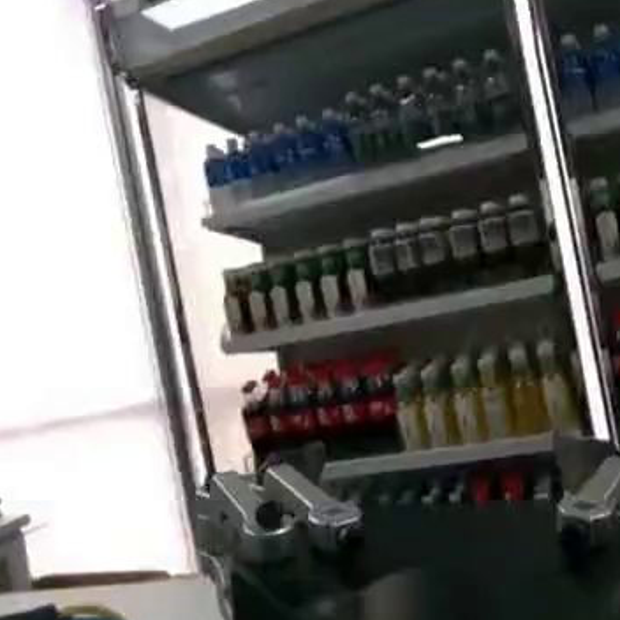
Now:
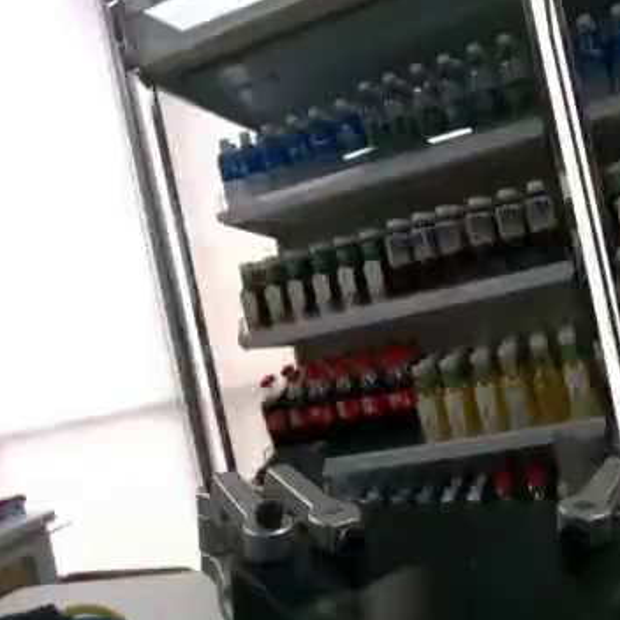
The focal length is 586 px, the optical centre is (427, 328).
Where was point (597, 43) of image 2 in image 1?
[581, 62]
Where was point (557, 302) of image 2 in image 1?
[538, 314]
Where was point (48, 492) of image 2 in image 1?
[23, 493]
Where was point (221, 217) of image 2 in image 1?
[205, 222]
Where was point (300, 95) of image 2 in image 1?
[288, 103]
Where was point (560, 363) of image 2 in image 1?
[539, 375]
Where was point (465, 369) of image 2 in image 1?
[446, 378]
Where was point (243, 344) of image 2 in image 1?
[225, 349]
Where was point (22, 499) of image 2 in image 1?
out of view
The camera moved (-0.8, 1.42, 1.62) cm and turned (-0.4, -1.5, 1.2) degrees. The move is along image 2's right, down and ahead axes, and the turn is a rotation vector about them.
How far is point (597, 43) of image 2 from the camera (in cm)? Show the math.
Match in image 1: (581, 62)
Lens distortion: small
Without the rotation = (581, 62) rotated by (0.4, 1.5, -1.2) degrees = (592, 52)
Shift in y = 52 - 43 = 9 px, too small to triangulate
Depth by eye ~ 131.9 cm
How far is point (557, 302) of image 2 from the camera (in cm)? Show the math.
Match in image 1: (538, 314)
Lens distortion: small
Without the rotation = (538, 314) rotated by (0.4, 1.5, -1.2) degrees = (554, 307)
Shift in y = 307 - 302 = 5 px, too small to triangulate
Depth by eye ~ 165.0 cm
